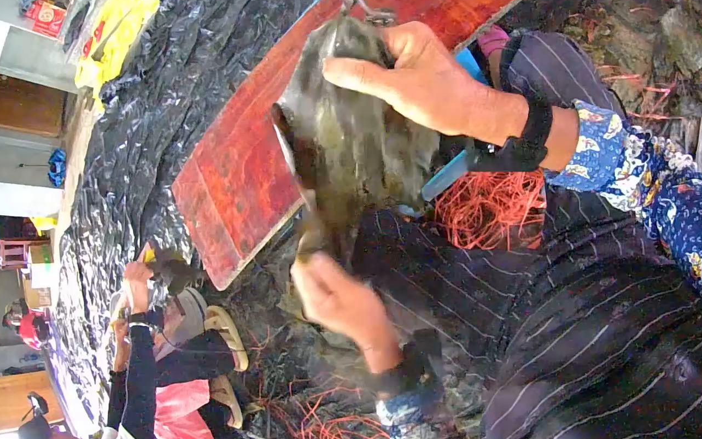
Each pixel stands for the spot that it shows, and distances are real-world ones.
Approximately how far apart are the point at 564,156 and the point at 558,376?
6.80 inches

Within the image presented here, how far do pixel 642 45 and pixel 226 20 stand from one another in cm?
153.8

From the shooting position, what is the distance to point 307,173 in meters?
0.307

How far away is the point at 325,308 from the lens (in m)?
0.344

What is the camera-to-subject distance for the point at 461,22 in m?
0.366

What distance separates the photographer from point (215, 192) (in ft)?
1.830

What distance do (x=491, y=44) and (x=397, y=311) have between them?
680 millimetres

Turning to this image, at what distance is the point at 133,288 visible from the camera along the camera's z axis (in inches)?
29.10

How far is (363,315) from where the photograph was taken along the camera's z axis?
35.3cm

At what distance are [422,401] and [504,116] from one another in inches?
12.78

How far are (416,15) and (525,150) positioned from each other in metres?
0.284

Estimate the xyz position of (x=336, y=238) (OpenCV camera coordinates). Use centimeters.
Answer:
(-1.7, 2.2, 38.4)

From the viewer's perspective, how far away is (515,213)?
0.734 meters

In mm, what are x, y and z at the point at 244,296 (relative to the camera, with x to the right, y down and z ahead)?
(-374, 271, 1116)

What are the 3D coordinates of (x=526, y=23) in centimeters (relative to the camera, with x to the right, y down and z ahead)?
(45.5, -52.1, 69.1)

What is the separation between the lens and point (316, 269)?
0.348 m

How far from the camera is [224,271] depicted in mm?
555
